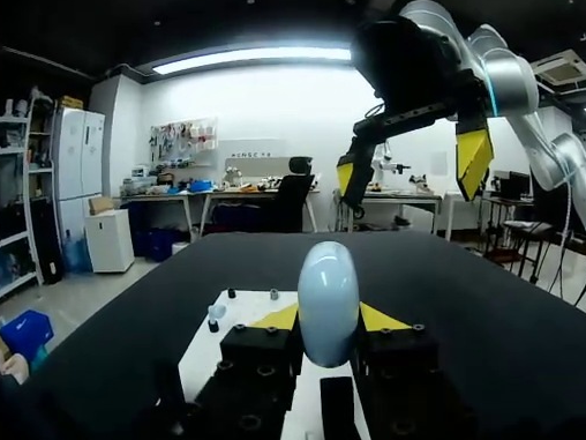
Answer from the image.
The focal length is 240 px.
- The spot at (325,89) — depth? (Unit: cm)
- 286.7 centimeters
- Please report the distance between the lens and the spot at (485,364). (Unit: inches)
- 5.9 inches
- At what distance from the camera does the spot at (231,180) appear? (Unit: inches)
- 119.8 inches
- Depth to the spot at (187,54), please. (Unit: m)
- 2.563 meters
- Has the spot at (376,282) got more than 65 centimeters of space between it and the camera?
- no
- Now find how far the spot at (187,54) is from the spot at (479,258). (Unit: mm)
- 3709 millimeters
